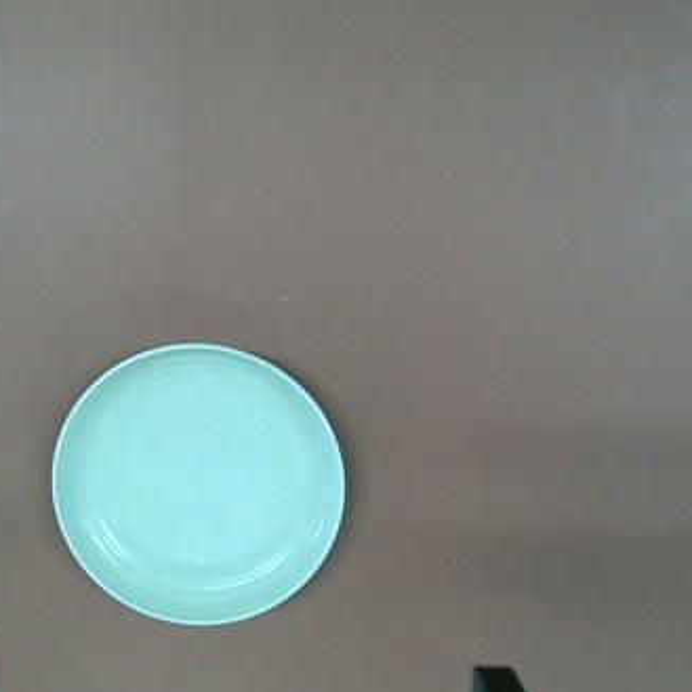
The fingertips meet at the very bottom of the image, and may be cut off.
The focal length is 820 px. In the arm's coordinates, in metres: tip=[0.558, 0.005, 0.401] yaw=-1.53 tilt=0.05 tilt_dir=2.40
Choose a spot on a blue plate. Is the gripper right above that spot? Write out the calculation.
Blue plate: pixel (196, 457)
Spot straight below the gripper: (291, 390)
Offset right in the picture ≈ -0.067 m
Offset up in the picture ≈ -0.048 m
Picture right, in the arm's axes = (cos(yaw), sin(yaw)) = (cos(-1.53), sin(-1.53)) = (0.041, -0.999)
Picture up, in the arm's axes = (-sin(yaw), cos(yaw)) = (0.999, 0.041)
Move = offset right × picture right + offset up × picture up = -0.067 × (0.041, -0.999) + (-0.048) × (0.999, 0.041) = (-0.051, 0.065) m
New position = tip + move = (0.558, 0.005) + (-0.051, 0.065) = (0.507, 0.070) m
Distance to move = √((-0.051)² + 0.065²) = 0.083 m
Lined up (within 0.02 m)? 0.083 ≥ 0.02, so no
